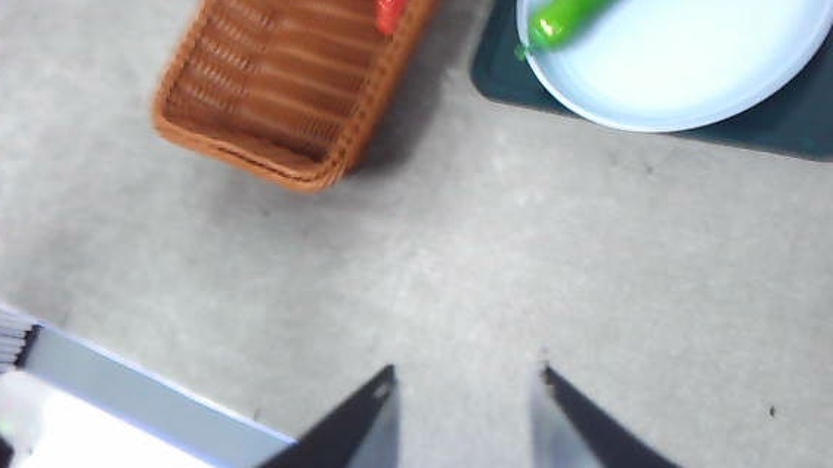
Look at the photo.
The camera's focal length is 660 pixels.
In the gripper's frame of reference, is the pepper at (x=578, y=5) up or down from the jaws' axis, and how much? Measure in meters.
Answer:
Up 0.065 m
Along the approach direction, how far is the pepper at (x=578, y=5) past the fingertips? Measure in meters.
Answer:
0.368 m
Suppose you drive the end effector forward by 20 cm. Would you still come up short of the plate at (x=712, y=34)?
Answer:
Yes
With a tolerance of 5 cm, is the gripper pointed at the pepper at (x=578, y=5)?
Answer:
No
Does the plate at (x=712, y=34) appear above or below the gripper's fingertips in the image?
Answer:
Above
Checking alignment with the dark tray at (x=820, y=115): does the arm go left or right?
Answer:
Right
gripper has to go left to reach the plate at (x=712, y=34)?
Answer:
No
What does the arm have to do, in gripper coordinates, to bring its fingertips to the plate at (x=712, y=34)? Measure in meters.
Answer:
Right 0.161 m; up 0.047 m; forward 0.356 m
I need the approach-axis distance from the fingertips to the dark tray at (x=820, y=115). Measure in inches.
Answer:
11.9 in
